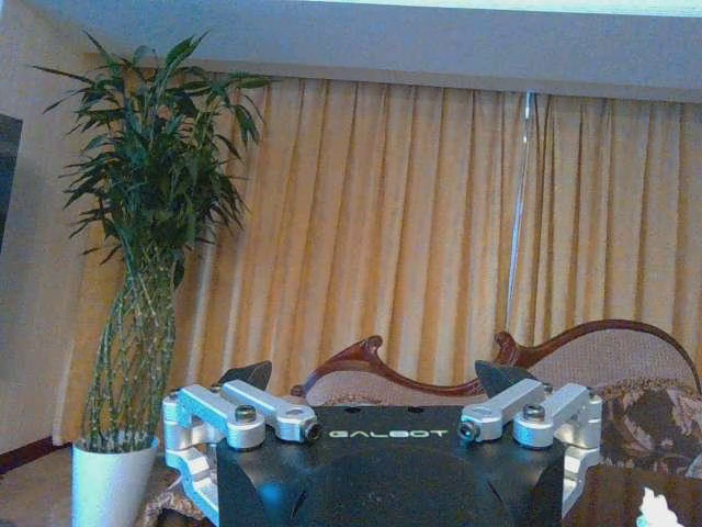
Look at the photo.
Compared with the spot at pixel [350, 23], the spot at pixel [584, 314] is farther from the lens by 0.44 meters.
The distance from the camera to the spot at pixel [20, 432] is 2.23 meters.
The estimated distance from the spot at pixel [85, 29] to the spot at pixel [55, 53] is 0.20 meters.
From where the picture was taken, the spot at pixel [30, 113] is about 2.10 meters away.
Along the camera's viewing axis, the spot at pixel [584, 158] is 2.45 meters out.
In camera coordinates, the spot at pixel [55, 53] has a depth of 2.21 meters.
